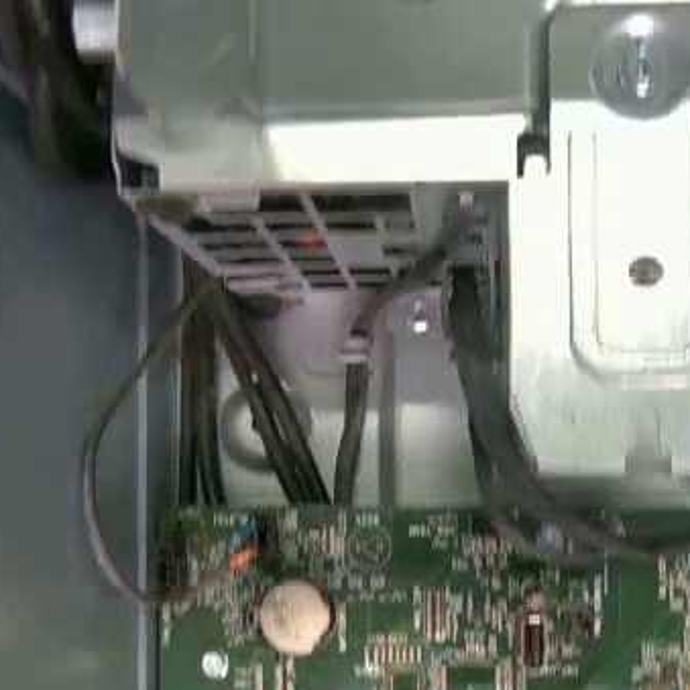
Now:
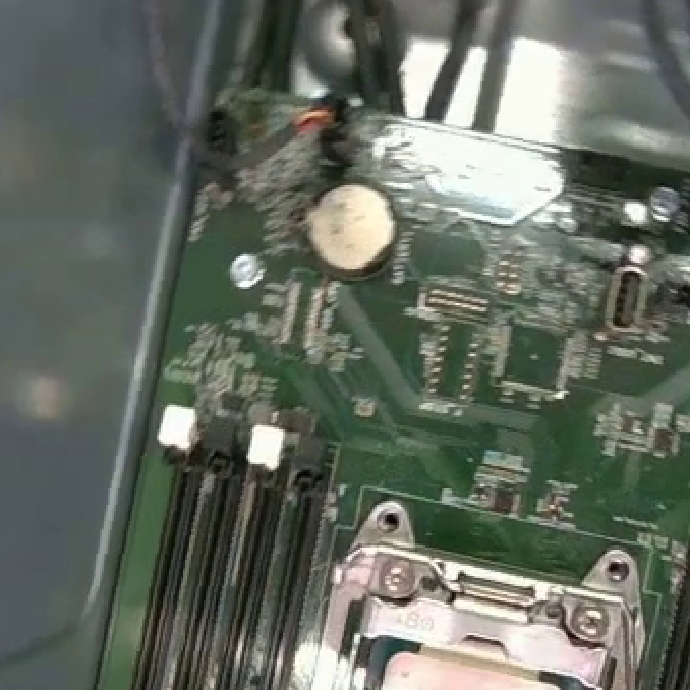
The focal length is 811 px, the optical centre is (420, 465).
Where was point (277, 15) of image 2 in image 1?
[196, 422]
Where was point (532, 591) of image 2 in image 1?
out of view
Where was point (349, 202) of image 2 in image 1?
[287, 599]
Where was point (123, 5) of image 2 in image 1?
[69, 550]
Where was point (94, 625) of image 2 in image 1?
out of view
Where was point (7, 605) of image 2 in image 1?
out of view
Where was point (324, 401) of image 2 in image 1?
out of view
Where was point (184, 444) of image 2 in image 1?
out of view
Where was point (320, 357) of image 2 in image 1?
out of view
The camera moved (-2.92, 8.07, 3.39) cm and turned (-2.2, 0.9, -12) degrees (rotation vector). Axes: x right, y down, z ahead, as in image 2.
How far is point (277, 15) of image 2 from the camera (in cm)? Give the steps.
Same point in image 1: (196, 422)
Lens distortion: small
Without the rotation = (196, 422) rotated by (2.2, -0.9, 12) degrees = (199, 343)
Parallax in y = 343 - 15 = 328 px
Pixels from centre = 343 - 465 = -122 px
Depth = (focal length × move down - pixels from centre × move ahead) / parallax = (811 × 8.07 - (-122) × 3.39) / 328 = (6544.77 - (-413.58)) / 328 = 6958.35 / 328 = 21.2 cm
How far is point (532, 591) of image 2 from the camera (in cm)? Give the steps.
Same point in image 1: out of view, so can't triangulate
Depth ≈ 18.9 cm
